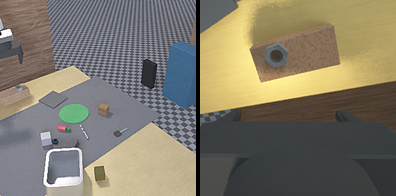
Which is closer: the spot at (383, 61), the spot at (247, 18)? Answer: The spot at (247, 18).
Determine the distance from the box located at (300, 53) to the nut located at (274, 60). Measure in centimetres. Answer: Approx. 3.5 cm.
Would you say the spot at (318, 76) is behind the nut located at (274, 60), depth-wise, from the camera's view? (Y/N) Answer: Y.
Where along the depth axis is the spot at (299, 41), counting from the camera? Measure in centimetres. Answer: Approx. 21.7 cm.
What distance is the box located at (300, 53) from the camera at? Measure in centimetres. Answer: Approx. 22.4 cm.
